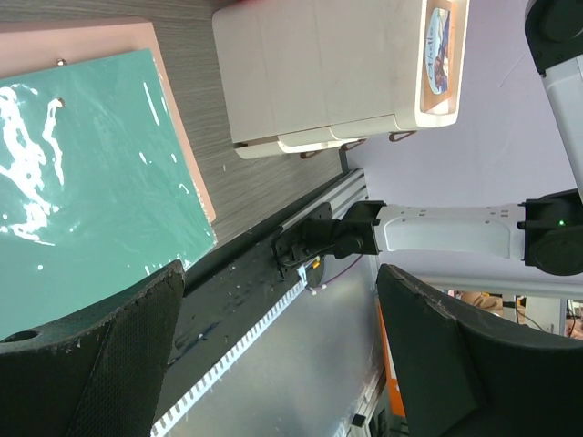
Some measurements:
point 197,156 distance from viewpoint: 0.45 m
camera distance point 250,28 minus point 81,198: 0.13 m
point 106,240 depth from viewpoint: 0.34 m
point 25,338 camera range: 0.07 m
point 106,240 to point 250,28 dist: 0.30 m
